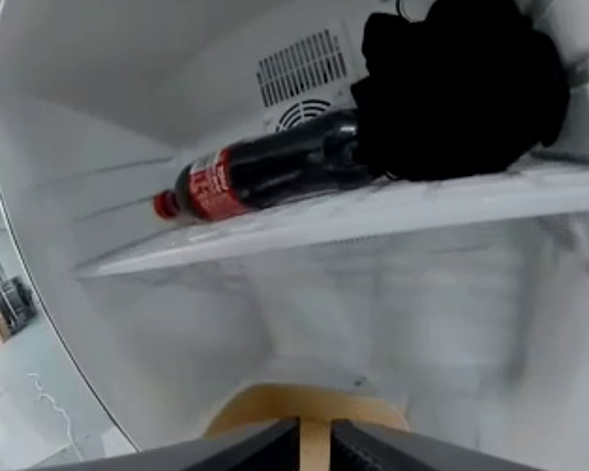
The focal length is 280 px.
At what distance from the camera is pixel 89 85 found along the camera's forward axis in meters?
0.249

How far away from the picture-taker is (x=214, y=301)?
344 millimetres

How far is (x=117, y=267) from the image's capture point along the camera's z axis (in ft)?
0.587

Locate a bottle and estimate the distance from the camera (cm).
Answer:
[259, 173], 22.0 cm

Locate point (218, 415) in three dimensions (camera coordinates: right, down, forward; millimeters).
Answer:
(-73, 161, 224)

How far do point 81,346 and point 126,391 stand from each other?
0.065 meters

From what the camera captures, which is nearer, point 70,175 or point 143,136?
point 70,175

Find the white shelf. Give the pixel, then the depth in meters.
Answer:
[475,211], 0.071 meters

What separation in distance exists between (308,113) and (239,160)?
79 mm

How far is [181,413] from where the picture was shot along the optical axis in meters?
0.276

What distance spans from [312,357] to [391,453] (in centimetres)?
29.7

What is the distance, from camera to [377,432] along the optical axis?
0.080m

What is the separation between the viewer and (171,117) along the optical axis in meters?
0.329

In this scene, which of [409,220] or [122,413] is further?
[122,413]

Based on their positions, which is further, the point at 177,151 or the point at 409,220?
the point at 177,151

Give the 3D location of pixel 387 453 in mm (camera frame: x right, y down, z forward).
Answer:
(27, 65, 66)

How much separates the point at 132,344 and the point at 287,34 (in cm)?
33.5

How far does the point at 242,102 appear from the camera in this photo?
29.1cm

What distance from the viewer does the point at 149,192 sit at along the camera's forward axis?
1.004ft
